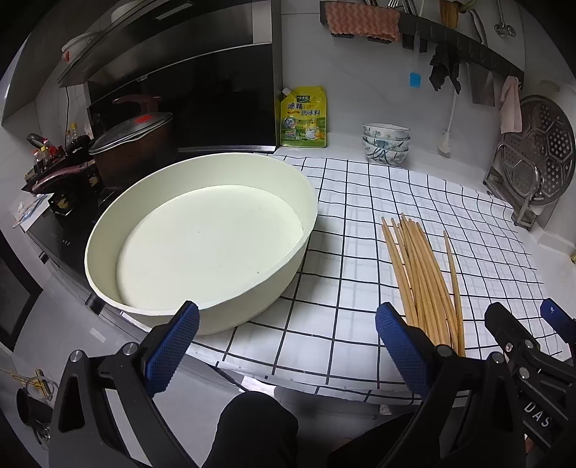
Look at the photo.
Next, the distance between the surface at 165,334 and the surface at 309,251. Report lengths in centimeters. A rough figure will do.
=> around 22 cm
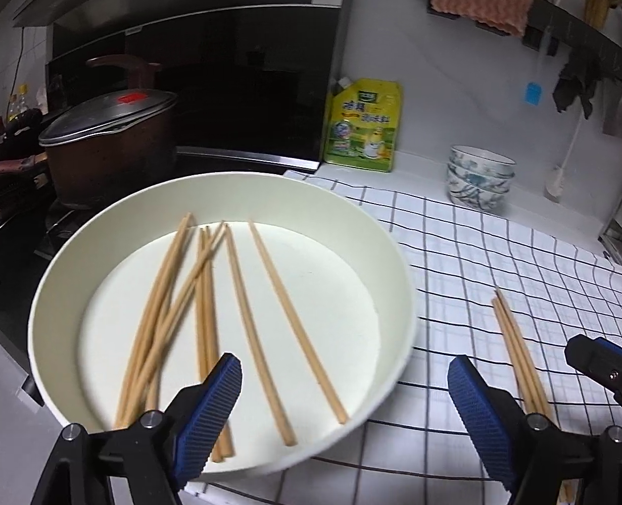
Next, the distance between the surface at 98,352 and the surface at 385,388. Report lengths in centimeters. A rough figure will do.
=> around 21 cm
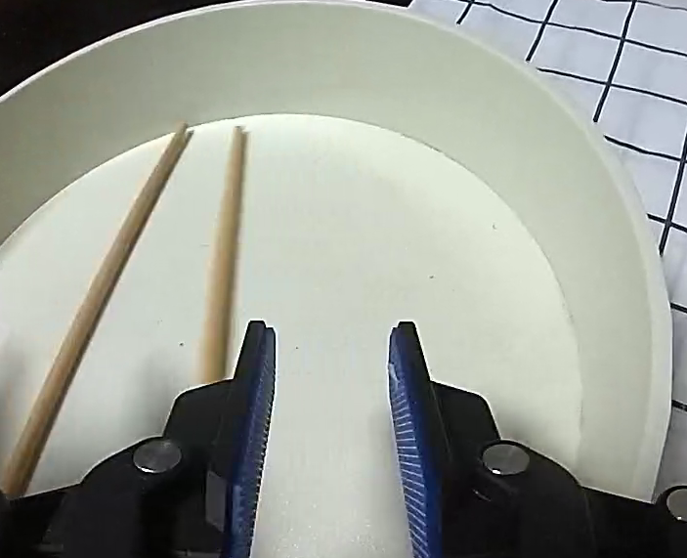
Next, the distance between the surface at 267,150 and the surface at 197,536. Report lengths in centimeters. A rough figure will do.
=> around 21 cm
